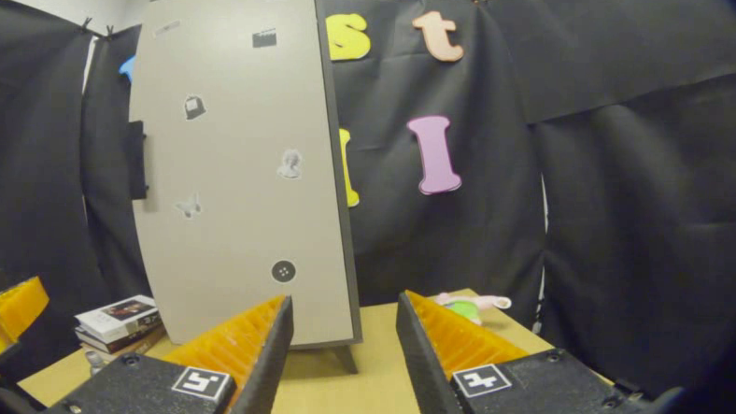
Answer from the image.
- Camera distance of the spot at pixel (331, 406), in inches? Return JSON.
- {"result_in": 19.8}
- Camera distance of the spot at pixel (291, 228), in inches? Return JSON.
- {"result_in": 19.6}
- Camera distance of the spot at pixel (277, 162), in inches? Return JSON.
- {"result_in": 18.9}
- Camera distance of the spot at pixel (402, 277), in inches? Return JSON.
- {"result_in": 45.1}
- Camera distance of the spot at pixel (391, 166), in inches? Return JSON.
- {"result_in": 43.1}
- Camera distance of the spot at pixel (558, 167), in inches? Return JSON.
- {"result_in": 39.3}
